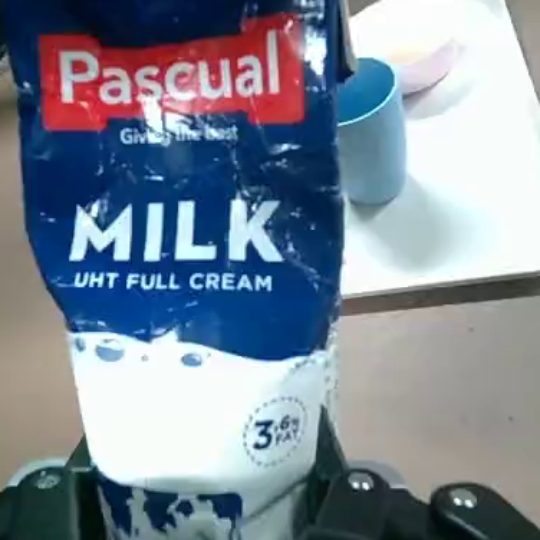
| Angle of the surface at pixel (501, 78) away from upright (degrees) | 80 |
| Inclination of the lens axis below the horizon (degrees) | 50 |
